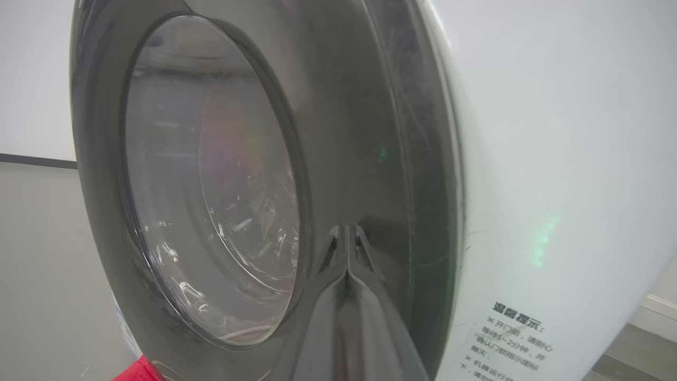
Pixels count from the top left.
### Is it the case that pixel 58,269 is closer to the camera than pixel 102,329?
no

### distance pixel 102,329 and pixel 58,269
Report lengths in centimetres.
29.7 centimeters

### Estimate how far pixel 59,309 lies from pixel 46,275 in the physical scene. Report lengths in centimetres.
16.0 centimeters

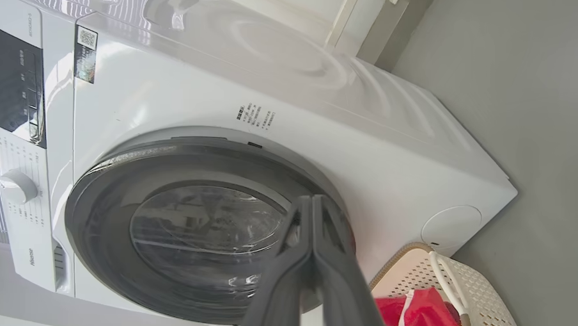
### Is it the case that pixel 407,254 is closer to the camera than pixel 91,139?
no

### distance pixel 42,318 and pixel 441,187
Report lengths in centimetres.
203.3 centimeters

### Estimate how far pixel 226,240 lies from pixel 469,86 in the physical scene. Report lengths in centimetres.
64.7 centimeters

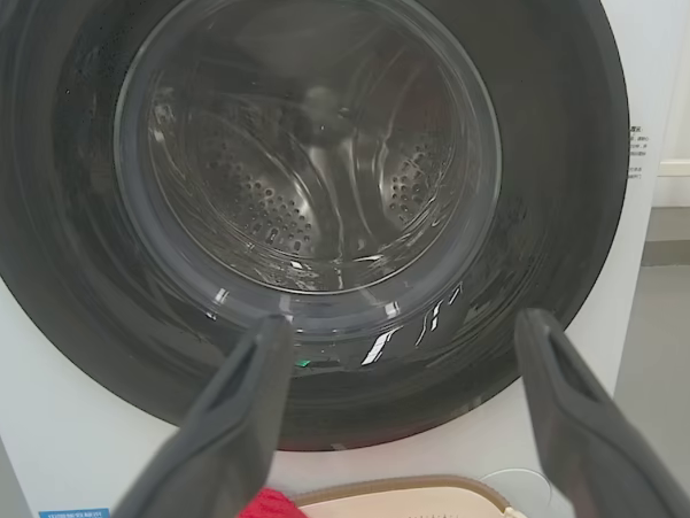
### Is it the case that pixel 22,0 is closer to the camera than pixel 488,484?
yes

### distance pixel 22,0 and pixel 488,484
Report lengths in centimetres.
57.0 centimeters

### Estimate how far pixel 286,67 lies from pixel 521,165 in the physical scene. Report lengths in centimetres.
19.3 centimeters

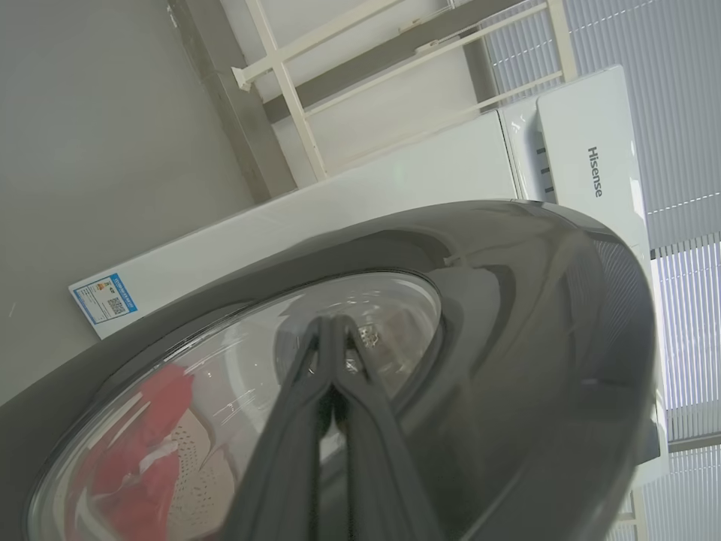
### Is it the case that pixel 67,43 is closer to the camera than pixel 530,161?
no

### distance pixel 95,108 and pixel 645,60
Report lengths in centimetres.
140.0 centimeters

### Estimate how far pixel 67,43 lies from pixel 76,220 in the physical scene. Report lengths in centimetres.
38.2 centimeters

